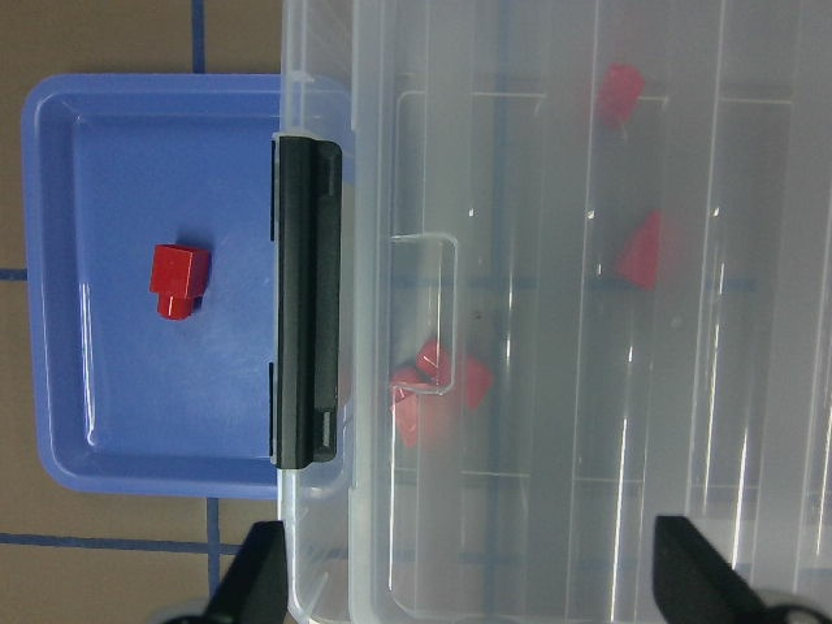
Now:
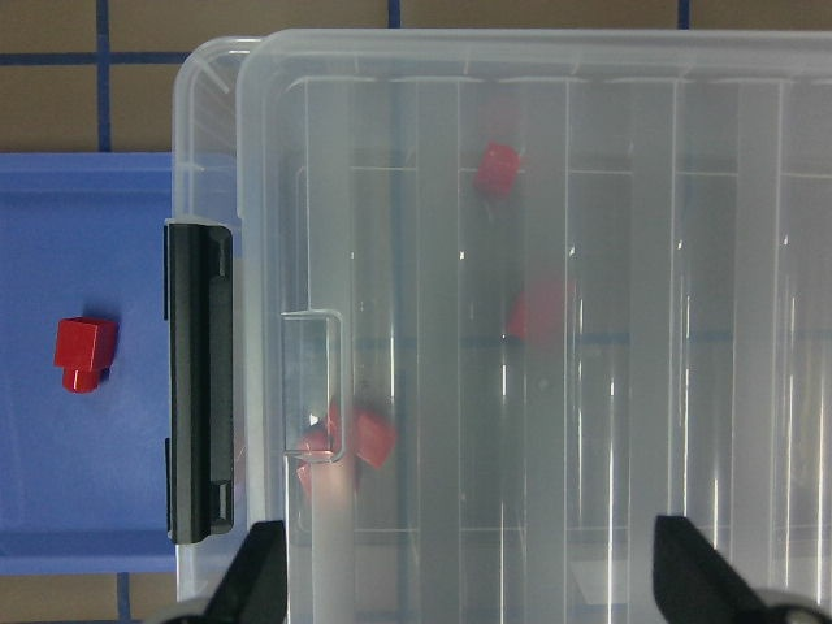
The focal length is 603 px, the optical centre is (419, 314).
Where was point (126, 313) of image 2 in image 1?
[219, 243]
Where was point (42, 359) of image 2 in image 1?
[136, 285]
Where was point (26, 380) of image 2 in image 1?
[121, 305]
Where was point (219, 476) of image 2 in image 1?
[323, 403]
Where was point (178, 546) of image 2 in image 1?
[281, 471]
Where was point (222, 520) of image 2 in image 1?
[326, 448]
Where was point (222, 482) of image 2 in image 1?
[326, 410]
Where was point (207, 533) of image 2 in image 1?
[310, 460]
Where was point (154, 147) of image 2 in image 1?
[248, 69]
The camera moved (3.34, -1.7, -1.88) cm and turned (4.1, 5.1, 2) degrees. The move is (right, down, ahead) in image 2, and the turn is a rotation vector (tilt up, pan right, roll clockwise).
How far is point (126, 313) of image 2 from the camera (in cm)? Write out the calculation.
Match in image 1: (219, 243)
Lens distortion: small
With the camera's turn undone = (219, 243) rotated by (-4.1, -5.1, -2) degrees = (157, 293)
Parallax in x = 157 - 126 = 31 px
Pixels from centre = 157 - 419 = -262 px
Depth = (focal length · move right - pixels from centre · move ahead) / parallax = (603 · 3.34 - (-262) · (-1.88)) / 31 = (2014.02 - 492.56) / 31 = 1521.46 / 31 = 49.1 cm
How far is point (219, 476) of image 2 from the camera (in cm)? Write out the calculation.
Match in image 1: (323, 403)
Lens distortion: small
With the camera's turn undone = (323, 403) rotated by (-4.1, -5.1, -2) degrees = (269, 454)
Parallax in x = 269 - 219 = 50 px
Pixels from centre = 269 - 419 = -150 px
Depth = (focal length · move right - pixels from centre · move ahead) / parallax = (603 · 3.34 - (-150) · (-1.88)) / 50 = (2014.02 - 282) / 50 = 1732.02 / 50 = 34.6 cm
